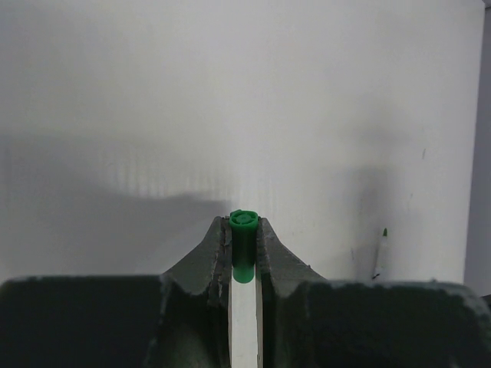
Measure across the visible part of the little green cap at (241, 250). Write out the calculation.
Real size ≈ 3.5 cm
Opposite edges: (239, 283), (244, 210)
Size in pixels = √((244 - 239)² + (283 - 210)²) = 73 px
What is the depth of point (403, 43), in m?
0.27
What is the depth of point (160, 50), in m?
0.13
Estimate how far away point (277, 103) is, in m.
0.18
